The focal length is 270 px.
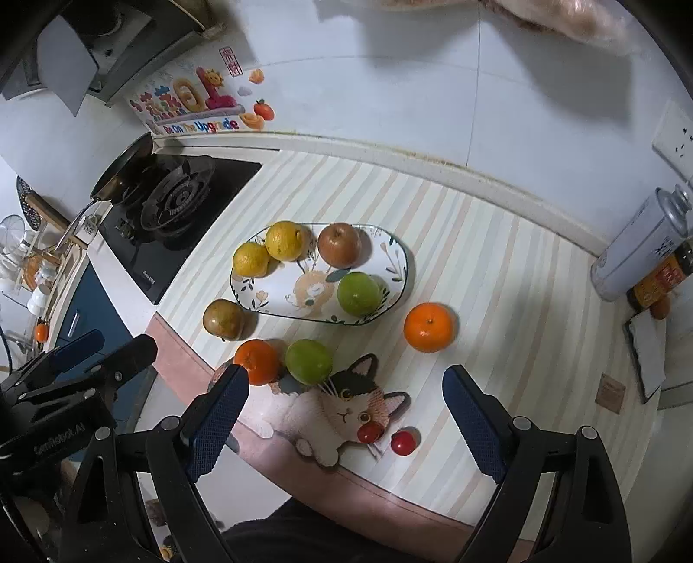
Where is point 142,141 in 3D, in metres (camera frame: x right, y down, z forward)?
(-0.735, -0.555, 0.642)

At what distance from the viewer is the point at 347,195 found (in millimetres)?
473

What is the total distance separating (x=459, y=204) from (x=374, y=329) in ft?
0.872

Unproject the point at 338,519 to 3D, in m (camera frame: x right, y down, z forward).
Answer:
(-0.008, 0.301, 0.266)

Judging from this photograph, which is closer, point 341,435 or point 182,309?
point 341,435

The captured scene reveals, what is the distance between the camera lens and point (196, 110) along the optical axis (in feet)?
1.840

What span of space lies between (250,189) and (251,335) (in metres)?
0.335

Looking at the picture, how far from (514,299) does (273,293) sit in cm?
36.7

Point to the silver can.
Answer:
(637,247)

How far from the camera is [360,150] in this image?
0.473 metres

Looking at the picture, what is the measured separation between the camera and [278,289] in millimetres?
411

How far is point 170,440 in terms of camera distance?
6.2 cm

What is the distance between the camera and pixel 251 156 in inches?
23.49

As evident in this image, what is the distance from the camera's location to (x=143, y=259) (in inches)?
21.07

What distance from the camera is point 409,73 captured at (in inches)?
11.04

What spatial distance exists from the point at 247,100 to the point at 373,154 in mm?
331

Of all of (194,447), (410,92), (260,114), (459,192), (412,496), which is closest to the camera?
(194,447)

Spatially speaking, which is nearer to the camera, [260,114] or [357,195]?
[357,195]
